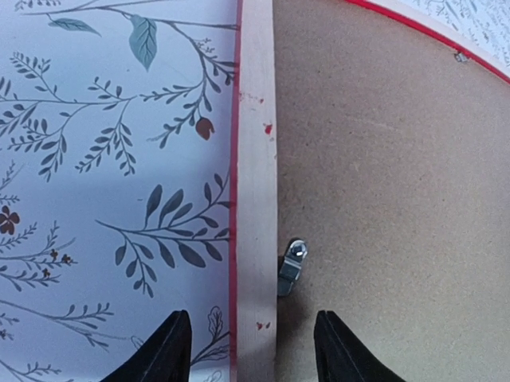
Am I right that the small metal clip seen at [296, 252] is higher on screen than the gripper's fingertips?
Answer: Yes.
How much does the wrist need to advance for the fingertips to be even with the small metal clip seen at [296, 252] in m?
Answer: That'd be 0.030 m.
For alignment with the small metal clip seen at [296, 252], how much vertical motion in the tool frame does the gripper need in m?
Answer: 0.012 m up in the wrist view.
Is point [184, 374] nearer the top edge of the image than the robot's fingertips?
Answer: No.
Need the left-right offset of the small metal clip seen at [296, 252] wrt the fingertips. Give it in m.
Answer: About 0.019 m to the right, I think.
